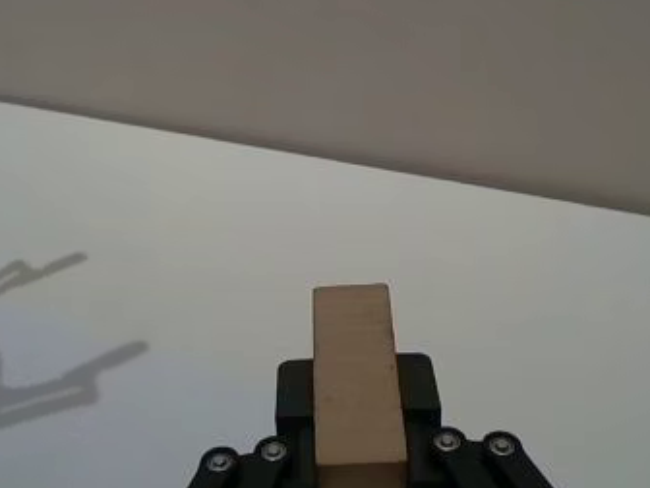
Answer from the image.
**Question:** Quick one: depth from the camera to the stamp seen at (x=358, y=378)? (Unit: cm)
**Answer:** Approximately 15.7 cm.

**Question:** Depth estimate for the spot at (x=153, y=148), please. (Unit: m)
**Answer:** Approximately 0.512 m.

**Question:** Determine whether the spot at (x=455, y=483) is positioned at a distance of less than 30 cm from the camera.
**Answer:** Yes.

